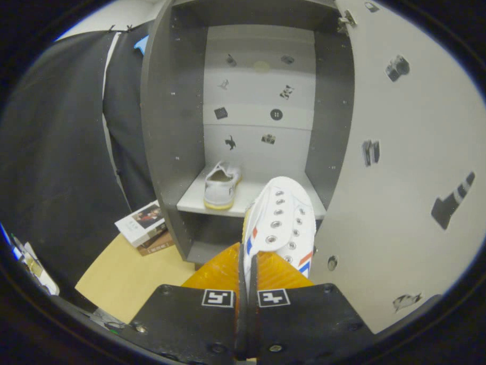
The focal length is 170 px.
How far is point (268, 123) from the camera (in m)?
0.501
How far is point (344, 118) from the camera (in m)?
0.279
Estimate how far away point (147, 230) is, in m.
0.551
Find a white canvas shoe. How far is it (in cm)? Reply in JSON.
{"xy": [223, 177], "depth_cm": 37.9}
